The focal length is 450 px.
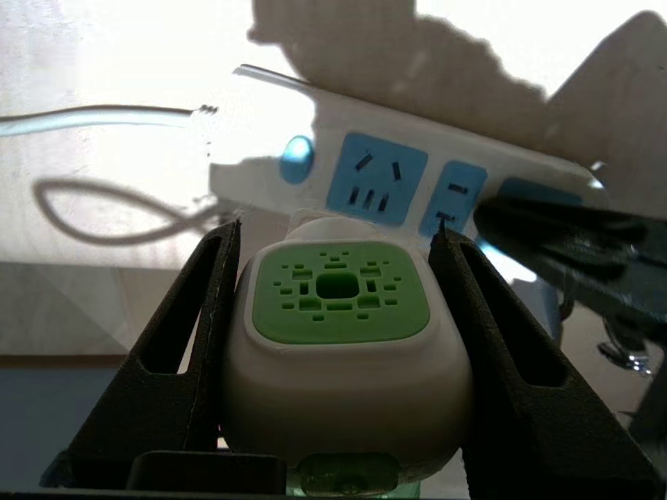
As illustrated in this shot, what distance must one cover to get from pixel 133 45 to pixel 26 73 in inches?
2.13

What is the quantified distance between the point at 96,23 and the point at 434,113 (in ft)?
0.500

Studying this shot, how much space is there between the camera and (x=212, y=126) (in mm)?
199

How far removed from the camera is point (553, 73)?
19.8 centimetres

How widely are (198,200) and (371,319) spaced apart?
164 millimetres

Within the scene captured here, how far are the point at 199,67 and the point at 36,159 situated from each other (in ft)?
0.319

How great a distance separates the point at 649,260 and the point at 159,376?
0.510ft

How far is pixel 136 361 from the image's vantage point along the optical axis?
0.075m

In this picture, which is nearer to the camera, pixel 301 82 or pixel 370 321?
pixel 370 321

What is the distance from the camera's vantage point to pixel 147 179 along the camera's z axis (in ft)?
0.718

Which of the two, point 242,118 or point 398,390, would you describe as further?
point 242,118

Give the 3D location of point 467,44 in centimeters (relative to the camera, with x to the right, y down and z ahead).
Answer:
(5.5, -8.5, 19.2)

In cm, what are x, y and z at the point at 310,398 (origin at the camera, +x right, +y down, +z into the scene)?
(-0.4, 2.4, 7.4)

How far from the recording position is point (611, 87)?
0.200 m

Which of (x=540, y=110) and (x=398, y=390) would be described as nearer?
(x=398, y=390)

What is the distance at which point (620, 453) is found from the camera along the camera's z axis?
6.4cm

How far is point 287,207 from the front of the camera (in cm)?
20.6

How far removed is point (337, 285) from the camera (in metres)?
0.093

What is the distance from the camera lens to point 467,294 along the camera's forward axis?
0.093 m

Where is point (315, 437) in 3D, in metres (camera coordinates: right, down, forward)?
(-0.003, 0.031, 0.074)
